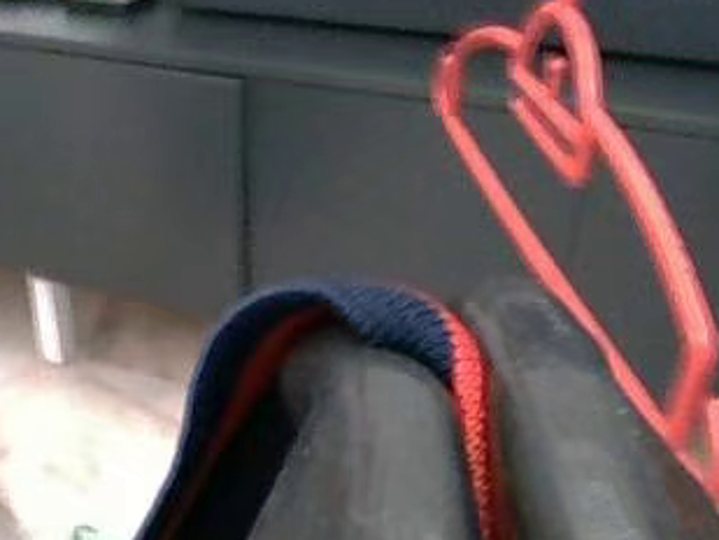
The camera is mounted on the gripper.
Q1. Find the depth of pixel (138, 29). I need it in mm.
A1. Somewhere near 1091 mm.

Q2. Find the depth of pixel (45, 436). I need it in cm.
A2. The depth is 126.3 cm.

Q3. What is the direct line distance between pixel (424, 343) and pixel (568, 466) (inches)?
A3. Looks like 0.8 in.

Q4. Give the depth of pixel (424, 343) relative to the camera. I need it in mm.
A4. Somewhere near 79 mm.

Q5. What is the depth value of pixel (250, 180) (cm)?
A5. About 105.5 cm.

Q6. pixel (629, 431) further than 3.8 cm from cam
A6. Yep

